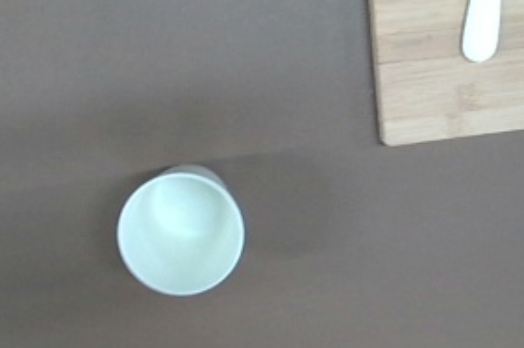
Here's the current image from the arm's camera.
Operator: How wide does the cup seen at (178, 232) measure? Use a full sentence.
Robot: The cup seen at (178, 232) is roughly 8.3 cm across.
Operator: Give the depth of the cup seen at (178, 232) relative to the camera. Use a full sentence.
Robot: The estimated depth of the cup seen at (178, 232) from the camera is 50.2 cm.
